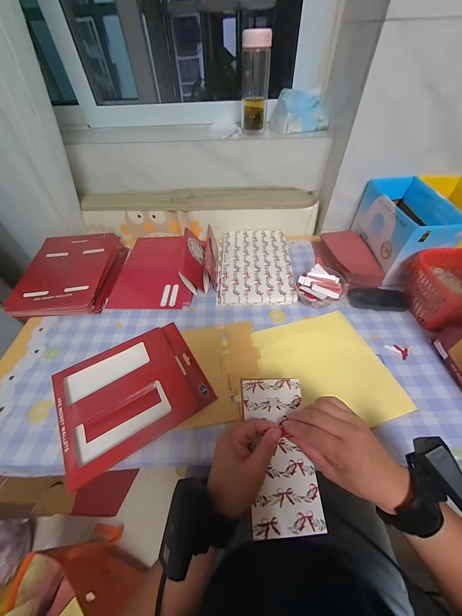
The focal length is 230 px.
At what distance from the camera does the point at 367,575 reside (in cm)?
40.6

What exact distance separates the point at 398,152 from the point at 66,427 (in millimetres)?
892

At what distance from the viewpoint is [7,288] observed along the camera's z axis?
22.43 inches

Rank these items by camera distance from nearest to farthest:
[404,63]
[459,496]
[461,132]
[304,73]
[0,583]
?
[459,496]
[404,63]
[461,132]
[304,73]
[0,583]

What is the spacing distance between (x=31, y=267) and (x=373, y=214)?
86.3cm

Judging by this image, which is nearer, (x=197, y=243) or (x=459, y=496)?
(x=459, y=496)

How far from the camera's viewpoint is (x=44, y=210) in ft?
2.016

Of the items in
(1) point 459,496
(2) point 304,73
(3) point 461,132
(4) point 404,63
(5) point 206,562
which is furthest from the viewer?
(2) point 304,73

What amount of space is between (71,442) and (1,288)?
0.441m

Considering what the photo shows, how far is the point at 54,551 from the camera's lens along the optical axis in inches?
27.36

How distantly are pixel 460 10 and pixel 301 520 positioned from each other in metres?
0.803

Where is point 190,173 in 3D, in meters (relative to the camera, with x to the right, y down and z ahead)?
(-0.116, -0.390, 0.671)

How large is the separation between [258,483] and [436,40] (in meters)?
0.762

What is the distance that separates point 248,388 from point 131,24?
3.032 ft

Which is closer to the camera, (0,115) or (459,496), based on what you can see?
(459,496)

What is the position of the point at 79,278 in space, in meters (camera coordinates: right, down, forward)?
(-0.368, -0.072, 0.562)

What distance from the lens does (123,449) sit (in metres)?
0.354

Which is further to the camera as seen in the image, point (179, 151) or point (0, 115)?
point (179, 151)

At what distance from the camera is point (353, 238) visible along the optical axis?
639 mm

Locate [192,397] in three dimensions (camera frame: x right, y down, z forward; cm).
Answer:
(-6.5, 15.2, 39.3)

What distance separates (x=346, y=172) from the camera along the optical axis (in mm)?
579

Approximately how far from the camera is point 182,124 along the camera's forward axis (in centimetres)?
72.3

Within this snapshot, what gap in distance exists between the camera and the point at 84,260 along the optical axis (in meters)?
0.599
